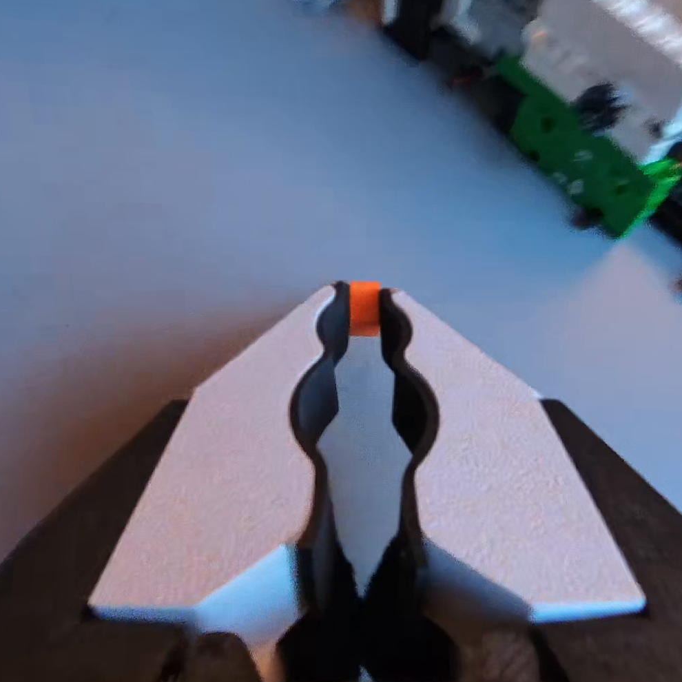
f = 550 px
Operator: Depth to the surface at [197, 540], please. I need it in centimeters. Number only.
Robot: 7.2
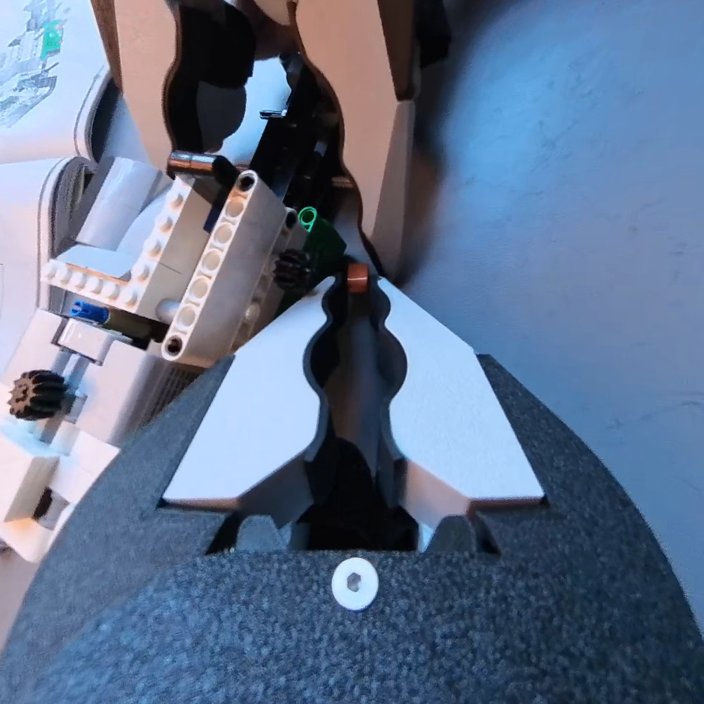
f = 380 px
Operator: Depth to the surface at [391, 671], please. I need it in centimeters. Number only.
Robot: 4.5
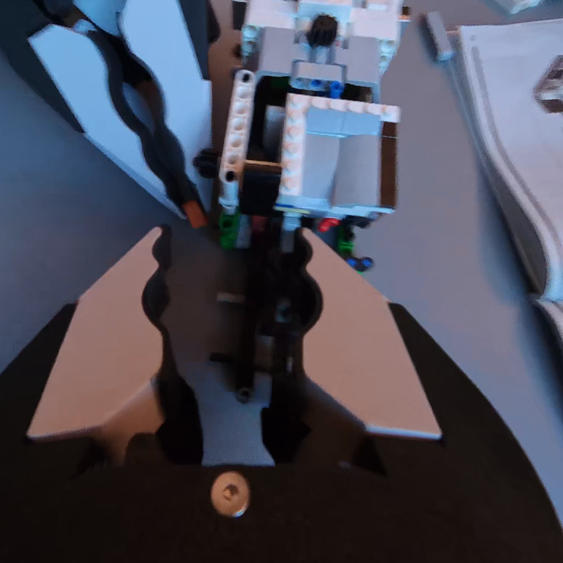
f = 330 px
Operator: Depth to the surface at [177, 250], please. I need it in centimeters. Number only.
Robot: 18.9
